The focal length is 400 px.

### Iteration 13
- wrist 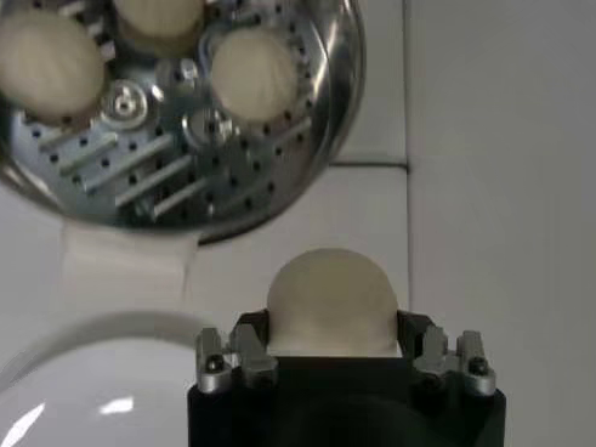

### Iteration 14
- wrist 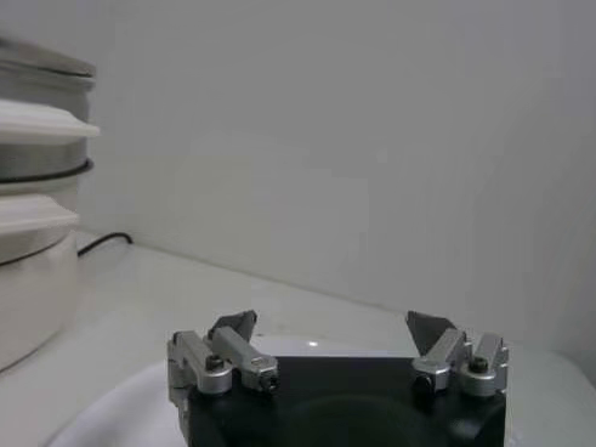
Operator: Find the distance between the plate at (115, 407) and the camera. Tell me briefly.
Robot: The depth is 10.5 in.
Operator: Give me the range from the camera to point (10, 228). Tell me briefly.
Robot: It's about 9.5 in away.
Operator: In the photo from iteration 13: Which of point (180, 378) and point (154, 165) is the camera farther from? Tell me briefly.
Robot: Point (180, 378) is the farther one.
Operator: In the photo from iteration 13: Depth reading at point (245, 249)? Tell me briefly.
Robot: 19.1 in from the camera.
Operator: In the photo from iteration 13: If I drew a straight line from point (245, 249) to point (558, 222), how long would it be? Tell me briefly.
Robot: approx 12.8 in
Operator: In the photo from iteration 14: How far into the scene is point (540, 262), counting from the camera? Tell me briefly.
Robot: Around 18.3 in.
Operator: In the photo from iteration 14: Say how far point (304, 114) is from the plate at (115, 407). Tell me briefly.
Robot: Straight line: 14.9 in.
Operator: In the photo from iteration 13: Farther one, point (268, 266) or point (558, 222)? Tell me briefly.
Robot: Point (268, 266) is more distant.
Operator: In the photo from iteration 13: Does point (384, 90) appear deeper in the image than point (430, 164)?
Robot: yes
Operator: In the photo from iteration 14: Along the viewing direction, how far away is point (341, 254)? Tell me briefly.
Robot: Looks like 20.8 in.
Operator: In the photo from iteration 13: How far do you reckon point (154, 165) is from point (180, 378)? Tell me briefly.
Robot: Looks like 9.6 in.
